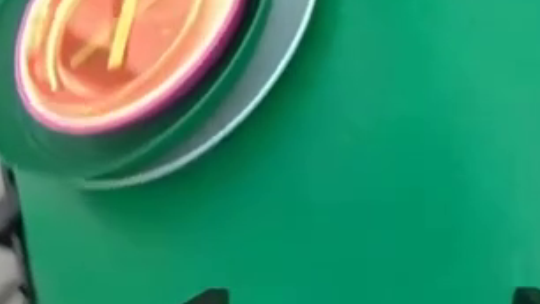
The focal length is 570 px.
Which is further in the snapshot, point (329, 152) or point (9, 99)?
point (9, 99)

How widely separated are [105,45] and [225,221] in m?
0.16

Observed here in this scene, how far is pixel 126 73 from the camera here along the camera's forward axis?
1.275ft

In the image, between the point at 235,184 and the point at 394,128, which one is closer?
the point at 394,128

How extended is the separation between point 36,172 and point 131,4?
0.13m

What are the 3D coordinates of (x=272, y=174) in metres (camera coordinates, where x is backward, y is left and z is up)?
(-0.340, -0.002, -0.014)

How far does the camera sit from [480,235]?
26.7 cm

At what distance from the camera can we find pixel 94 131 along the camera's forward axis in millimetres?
369

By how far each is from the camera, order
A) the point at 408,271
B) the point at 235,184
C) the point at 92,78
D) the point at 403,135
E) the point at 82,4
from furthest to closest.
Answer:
the point at 82,4, the point at 92,78, the point at 235,184, the point at 403,135, the point at 408,271

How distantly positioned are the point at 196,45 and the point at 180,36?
0.02m

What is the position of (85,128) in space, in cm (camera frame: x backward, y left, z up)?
(-37.1, 11.5, 1.4)

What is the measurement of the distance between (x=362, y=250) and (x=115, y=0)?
0.26 meters

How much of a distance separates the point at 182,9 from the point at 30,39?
0.12 meters

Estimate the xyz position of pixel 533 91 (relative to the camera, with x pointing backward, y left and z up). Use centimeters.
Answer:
(-28.5, -13.4, 3.1)

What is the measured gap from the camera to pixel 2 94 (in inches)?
16.99

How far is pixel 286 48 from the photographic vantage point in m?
0.35

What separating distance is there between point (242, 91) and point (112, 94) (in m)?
0.09

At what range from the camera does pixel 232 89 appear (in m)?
0.35

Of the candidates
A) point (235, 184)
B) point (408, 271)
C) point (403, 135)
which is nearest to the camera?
point (408, 271)

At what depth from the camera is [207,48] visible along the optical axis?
0.36 metres

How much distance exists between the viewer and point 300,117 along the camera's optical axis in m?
0.35

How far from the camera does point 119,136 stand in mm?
370
